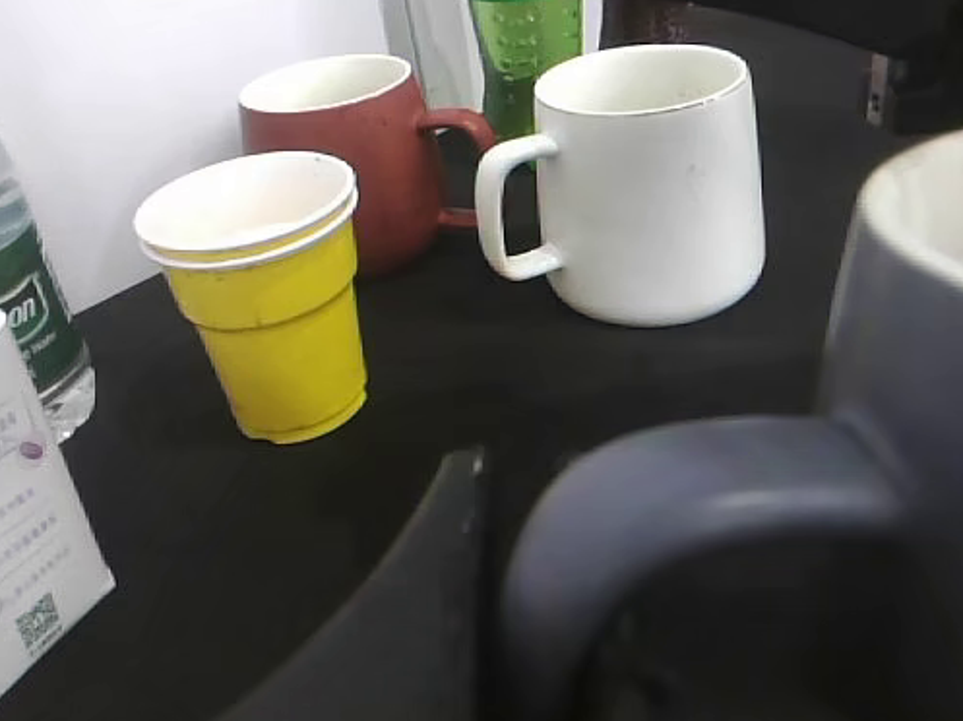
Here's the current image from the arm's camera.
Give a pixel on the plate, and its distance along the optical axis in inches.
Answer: Plate not found.
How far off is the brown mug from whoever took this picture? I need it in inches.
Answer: About 15.5 in.
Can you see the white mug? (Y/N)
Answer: Y.
